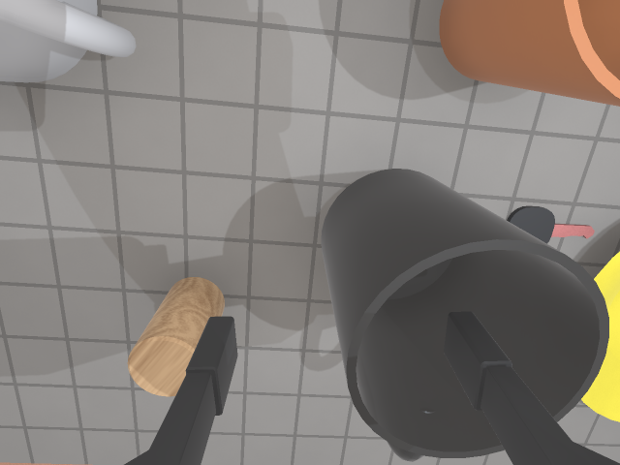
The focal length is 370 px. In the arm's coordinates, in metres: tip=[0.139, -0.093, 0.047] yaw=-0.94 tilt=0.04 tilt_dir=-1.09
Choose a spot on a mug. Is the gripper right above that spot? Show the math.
Mug: pixel (411, 325)
Going straight down, the gripper lands at: (321, 241)
Offset right in the picture ≈ 0.044 m
Offset up in the picture ≈ -0.037 m
Picture right, in the arm's axes = (cos(yaw), sin(yaw)) = (cos(-0.94), sin(-0.94)) = (0.590, -0.808)
Picture up, in the arm's axes = (-sin(yaw), cos(yaw)) = (0.808, 0.590)
Move = offset right × picture right + offset up × picture up = 0.044 × (0.590, -0.808) + (-0.037) × (0.808, 0.590) = (-0.004, -0.057) m
Goal = tip + move = (0.139, -0.093) + (-0.004, -0.057) = (0.135, -0.150) m
Distance to move = √((-0.004)² + (-0.057)²) = 0.057 m
Lined up (within 0.02 m)? 0.057 ≥ 0.02, so no
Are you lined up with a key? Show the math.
Key: pixel (545, 224)
Going straight down, the gripper lands at: (321, 241)
Offset right in the picture ≈ 0.127 m
Offset up in the picture ≈ 0.006 m
Picture right, in the arm's axes = (cos(yaw), sin(yaw)) = (cos(-0.94), sin(-0.94)) = (0.590, -0.808)
Picture up, in the arm's axes = (-sin(yaw), cos(yaw)) = (0.808, 0.590)
Move = offset right × picture right + offset up × picture up = 0.127 × (0.590, -0.808) + 0.006 × (0.808, 0.590) = (0.080, -0.099) m
Goal = tip + move = (0.139, -0.093) + (0.080, -0.099) = (0.219, -0.192) m
Distance to move = √(0.080² + (-0.099)²) = 0.127 m
Lined up (within 0.02 m)? 0.127 ≥ 0.02, so no
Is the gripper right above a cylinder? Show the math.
Cylinder: pixel (173, 335)
Going straight down, the gripper lands at: (321, 241)
Offset right in the picture ≈ -0.069 m
Offset up in the picture ≈ -0.020 m
Picture right, in the arm's axes = (cos(yaw), sin(yaw)) = (cos(-0.94), sin(-0.94)) = (0.590, -0.808)
Picture up, in the arm's axes = (-sin(yaw), cos(yaw)) = (0.808, 0.590)
Move = offset right × picture right + offset up × picture up = -0.069 × (0.590, -0.808) + (-0.020) × (0.808, 0.590) = (-0.057, 0.044) m
Goal = tip + move = (0.139, -0.093) + (-0.057, 0.044) = (0.082, -0.049) m
Distance to move = √((-0.057)² + 0.044²) = 0.072 m
Lined up (within 0.02 m)? 0.072 ≥ 0.02, so no
